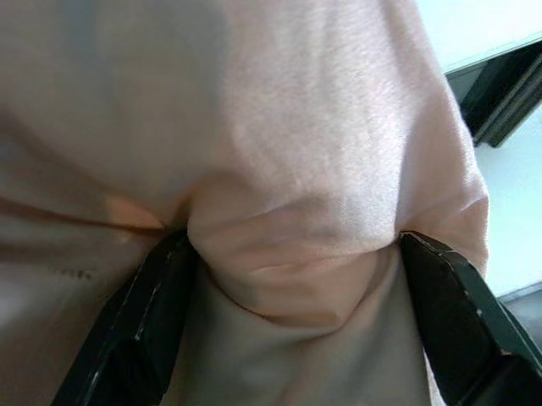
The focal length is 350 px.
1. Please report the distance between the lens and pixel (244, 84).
approximately 0.060 meters
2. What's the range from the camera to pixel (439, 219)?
approximately 0.107 meters
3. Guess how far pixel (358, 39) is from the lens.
approximately 0.066 meters
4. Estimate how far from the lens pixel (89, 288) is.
approximately 0.080 meters
